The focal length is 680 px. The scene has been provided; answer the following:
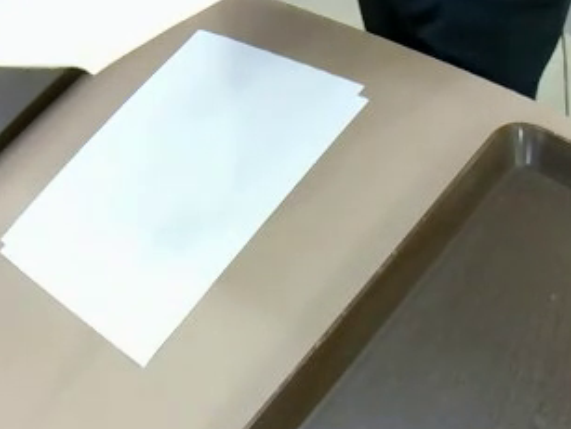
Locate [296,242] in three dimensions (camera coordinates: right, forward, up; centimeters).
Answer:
(0.9, 53.2, -2.1)

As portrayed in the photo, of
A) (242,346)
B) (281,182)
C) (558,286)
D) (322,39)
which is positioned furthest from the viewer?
(322,39)

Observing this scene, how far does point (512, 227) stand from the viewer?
467mm

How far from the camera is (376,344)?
1.495 ft

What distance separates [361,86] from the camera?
23.71 inches

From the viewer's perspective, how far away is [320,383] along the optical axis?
45.1 cm

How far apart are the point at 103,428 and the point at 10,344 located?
15.5 centimetres

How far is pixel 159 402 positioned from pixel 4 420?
0.544 feet

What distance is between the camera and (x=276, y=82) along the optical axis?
647 millimetres

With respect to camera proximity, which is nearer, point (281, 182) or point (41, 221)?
point (281, 182)

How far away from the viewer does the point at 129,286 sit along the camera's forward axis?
0.572 meters

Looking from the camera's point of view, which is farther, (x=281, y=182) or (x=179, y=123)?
(x=179, y=123)

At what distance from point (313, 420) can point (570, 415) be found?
6.68 inches

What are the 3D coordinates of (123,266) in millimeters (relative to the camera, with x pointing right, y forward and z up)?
(-144, 590, -44)

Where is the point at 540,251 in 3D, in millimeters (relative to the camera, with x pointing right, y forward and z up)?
(177, 448, -23)

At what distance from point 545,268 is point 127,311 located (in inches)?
13.24

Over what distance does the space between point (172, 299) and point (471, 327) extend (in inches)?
9.61

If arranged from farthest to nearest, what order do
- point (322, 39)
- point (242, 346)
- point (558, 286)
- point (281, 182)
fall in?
point (322, 39)
point (281, 182)
point (242, 346)
point (558, 286)

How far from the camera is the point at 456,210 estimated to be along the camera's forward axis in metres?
0.481

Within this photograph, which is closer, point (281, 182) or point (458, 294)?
point (458, 294)

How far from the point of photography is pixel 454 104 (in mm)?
549

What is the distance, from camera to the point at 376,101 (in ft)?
1.919

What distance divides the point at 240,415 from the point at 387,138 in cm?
25.3
